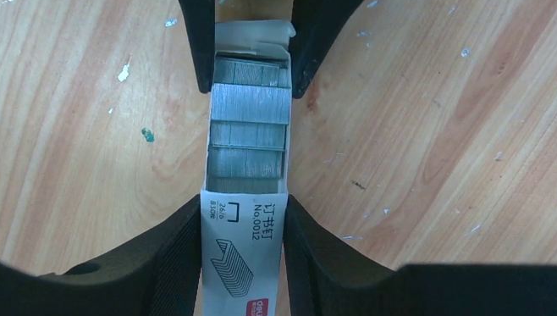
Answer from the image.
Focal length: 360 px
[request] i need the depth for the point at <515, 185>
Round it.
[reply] The depth is 0.16 m.
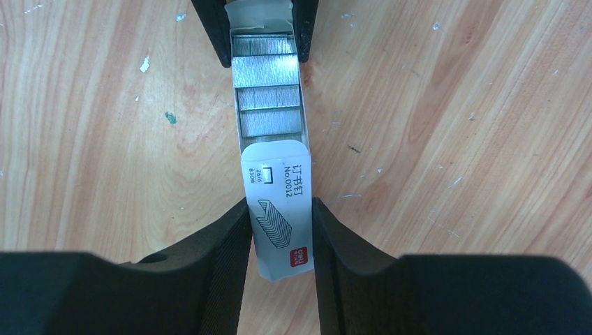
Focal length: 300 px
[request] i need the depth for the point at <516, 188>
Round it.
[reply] The depth is 0.15 m.
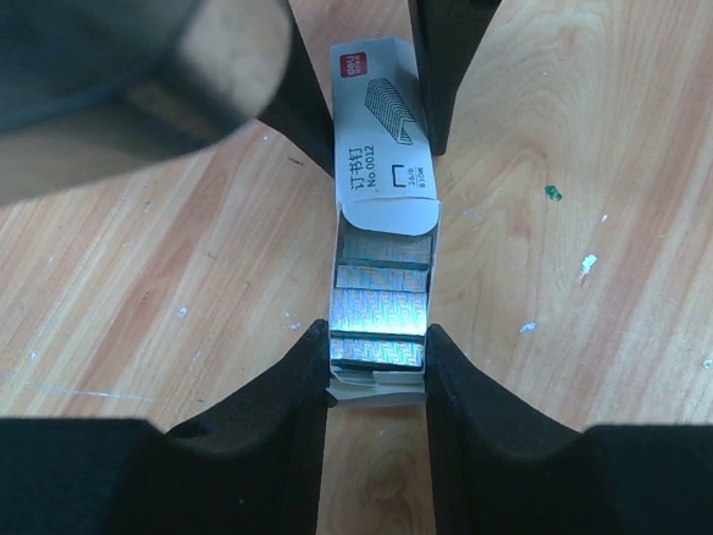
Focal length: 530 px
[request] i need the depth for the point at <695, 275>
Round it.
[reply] The depth is 0.14 m.
